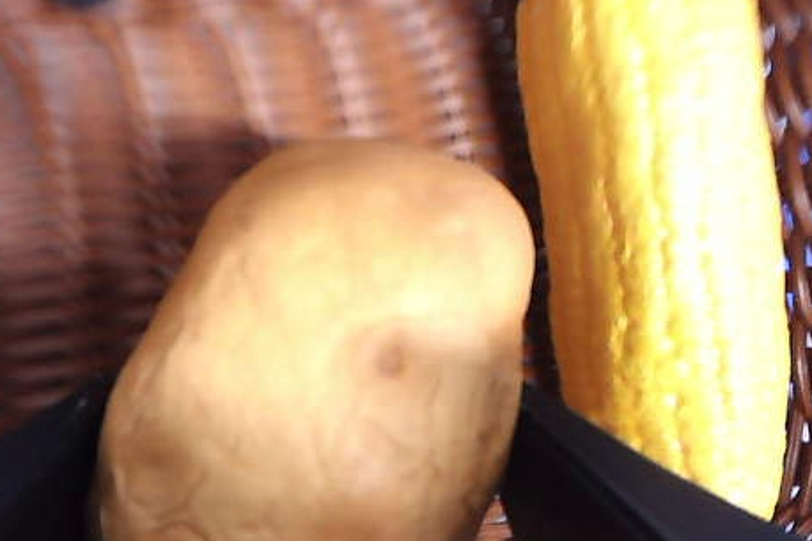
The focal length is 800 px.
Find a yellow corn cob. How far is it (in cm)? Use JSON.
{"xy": [639, 23], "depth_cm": 16.5}
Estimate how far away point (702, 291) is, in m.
0.164
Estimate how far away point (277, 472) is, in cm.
9.3
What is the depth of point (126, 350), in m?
0.170
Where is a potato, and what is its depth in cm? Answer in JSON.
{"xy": [316, 396], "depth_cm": 9.3}
